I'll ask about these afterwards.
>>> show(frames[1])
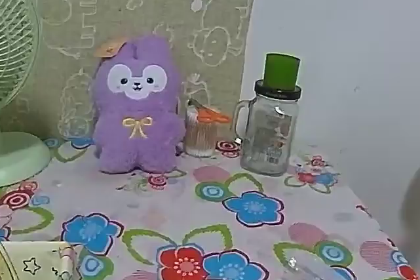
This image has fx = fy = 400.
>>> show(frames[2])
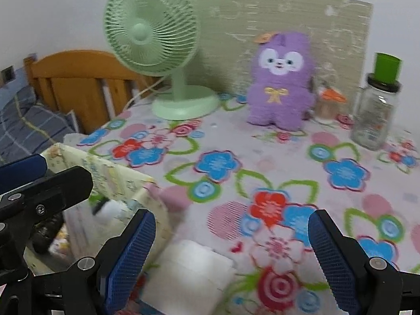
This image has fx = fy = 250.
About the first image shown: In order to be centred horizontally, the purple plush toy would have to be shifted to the right.
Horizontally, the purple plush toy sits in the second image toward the right.
